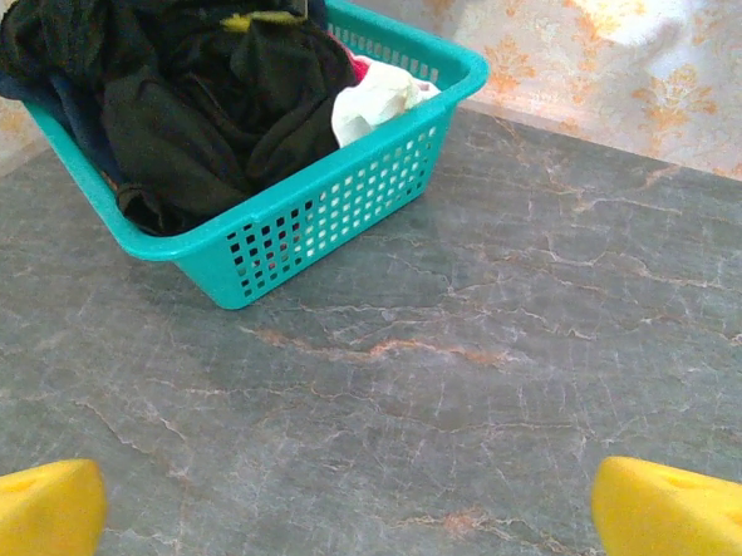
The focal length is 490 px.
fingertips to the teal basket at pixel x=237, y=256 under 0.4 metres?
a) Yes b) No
a
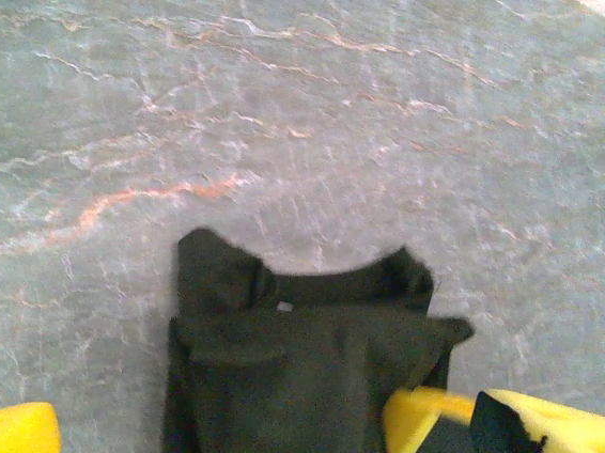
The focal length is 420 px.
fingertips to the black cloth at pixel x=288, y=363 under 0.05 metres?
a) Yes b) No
b
